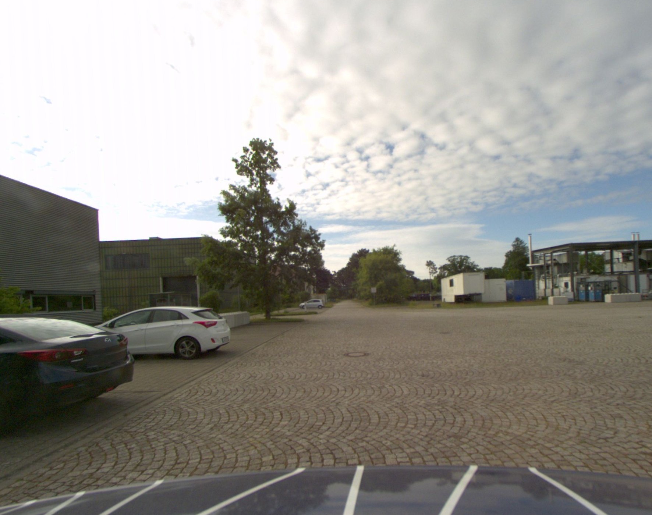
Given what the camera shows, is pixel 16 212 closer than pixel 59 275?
Yes

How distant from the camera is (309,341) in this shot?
13.6 metres

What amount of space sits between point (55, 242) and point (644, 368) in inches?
1145

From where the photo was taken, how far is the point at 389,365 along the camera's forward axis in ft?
26.9

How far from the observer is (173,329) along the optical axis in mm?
9410

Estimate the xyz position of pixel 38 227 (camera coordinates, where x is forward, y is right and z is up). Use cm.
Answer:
(2204, -1670, 156)

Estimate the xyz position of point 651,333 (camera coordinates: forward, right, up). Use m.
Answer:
(10.94, 12.12, -2.75)

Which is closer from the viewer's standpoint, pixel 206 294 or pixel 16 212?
pixel 16 212

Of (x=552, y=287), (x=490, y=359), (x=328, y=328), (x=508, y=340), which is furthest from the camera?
(x=552, y=287)

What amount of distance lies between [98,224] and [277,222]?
1293 centimetres

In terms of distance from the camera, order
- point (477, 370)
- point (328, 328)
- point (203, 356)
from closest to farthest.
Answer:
point (477, 370)
point (203, 356)
point (328, 328)

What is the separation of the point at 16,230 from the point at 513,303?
43.8 meters

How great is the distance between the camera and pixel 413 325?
20169 millimetres

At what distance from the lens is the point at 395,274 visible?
5710 centimetres

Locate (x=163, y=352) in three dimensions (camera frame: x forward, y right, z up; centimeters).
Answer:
(931, -431, -260)

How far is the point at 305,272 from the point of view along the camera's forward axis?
26.5 meters

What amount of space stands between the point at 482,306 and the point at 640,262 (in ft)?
92.0

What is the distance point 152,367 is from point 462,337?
11.7 m

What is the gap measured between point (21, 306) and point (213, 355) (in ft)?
27.9

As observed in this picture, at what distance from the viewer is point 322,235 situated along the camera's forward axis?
86.0ft

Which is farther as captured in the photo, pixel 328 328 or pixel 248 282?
pixel 248 282

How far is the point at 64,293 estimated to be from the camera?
23.0 m

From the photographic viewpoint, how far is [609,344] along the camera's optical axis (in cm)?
953
